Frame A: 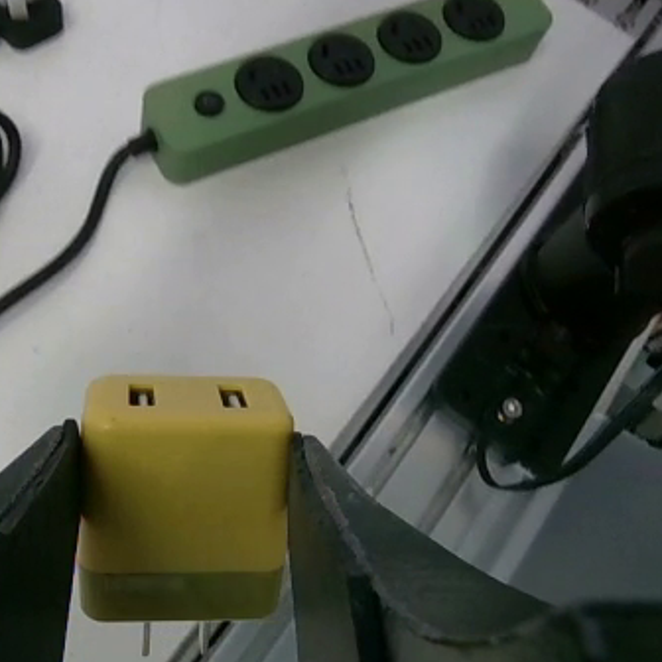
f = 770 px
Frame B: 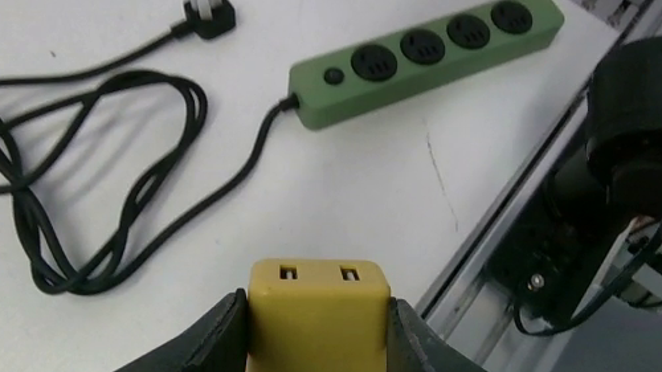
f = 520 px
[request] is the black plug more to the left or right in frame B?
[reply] left
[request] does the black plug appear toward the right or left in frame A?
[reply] left
